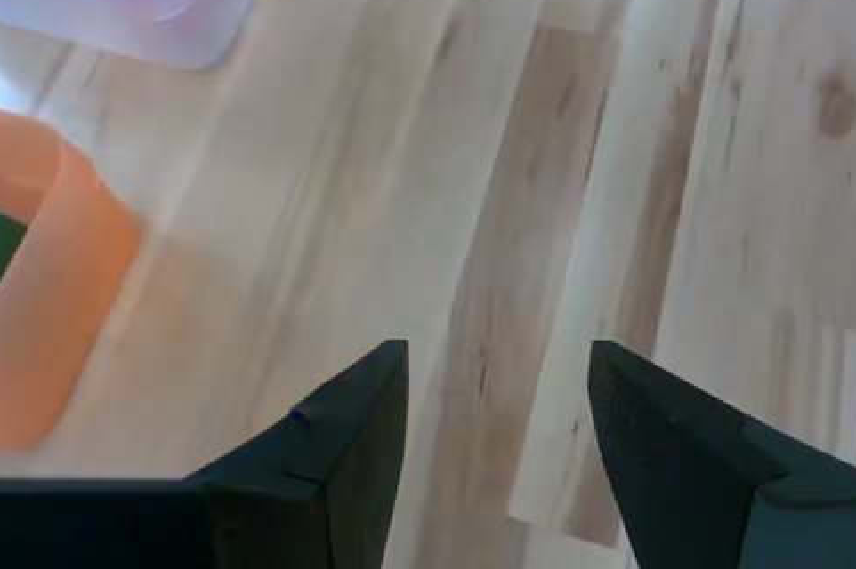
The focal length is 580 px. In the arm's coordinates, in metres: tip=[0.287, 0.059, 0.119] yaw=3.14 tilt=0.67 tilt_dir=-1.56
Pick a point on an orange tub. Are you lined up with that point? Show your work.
Orange tub: at (36, 301)
Spot straight below the gripper: (488, 419)
Error right in the image ≈ -0.159 m
Error up in the image ≈ 0.038 m
Image right, in the arm's axes = (cos(yaw), sin(yaw)) = (cos(3.14), sin(3.14)) = (-1.000, 0.002)
Image up, in the arm's axes = (-sin(yaw), cos(yaw)) = (-0.002, -1.000)
Move = error right × image right + error up × image up = -0.159 × (-1.000, 0.002) + 0.038 × (-0.002, -1.000) = (0.159, -0.038) m
Target = tip + move = (0.287, 0.059) + (0.159, -0.038) = (0.446, 0.021) m
Length of the move = √(0.159² + (-0.038)²) = 0.163 m
Lined up (within 0.02 m)? 0.163 ≥ 0.02, so no
